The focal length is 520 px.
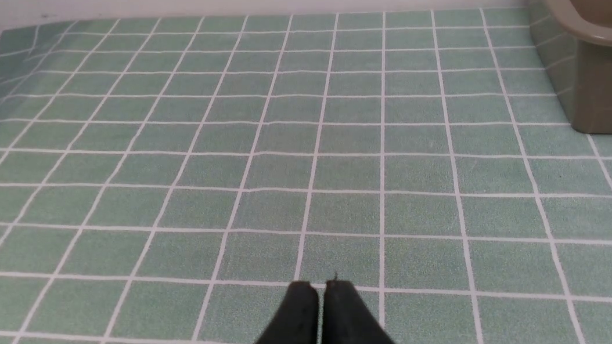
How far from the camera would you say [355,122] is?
420 millimetres

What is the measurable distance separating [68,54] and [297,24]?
0.24m

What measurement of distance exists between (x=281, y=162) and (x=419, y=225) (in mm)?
114

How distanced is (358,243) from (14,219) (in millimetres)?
233

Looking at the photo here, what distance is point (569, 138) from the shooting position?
0.39 m

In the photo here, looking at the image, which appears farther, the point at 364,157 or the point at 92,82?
the point at 92,82

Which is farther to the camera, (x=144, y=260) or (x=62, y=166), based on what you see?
(x=62, y=166)

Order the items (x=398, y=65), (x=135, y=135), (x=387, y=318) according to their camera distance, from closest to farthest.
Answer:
1. (x=387, y=318)
2. (x=135, y=135)
3. (x=398, y=65)

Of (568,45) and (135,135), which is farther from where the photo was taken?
(135,135)

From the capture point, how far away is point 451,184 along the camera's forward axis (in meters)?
0.35

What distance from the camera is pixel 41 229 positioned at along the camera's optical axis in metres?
0.35

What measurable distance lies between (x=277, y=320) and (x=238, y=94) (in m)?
0.39

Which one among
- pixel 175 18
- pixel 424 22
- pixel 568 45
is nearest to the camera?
pixel 568 45

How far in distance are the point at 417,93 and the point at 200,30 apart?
255 millimetres

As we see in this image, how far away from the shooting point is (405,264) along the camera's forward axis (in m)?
0.30

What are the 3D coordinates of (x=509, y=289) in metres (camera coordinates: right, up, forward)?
(0.112, -0.065, 0.286)

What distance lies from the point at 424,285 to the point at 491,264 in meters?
0.04

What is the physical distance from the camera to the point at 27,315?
0.29 meters

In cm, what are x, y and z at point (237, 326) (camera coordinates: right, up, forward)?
(-3.7, -8.3, 27.9)

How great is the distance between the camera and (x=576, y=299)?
27.9 cm

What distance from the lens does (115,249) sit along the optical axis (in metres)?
0.33

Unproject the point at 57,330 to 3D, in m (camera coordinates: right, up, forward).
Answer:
(-0.135, -0.087, 0.285)

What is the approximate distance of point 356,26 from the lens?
0.55 metres
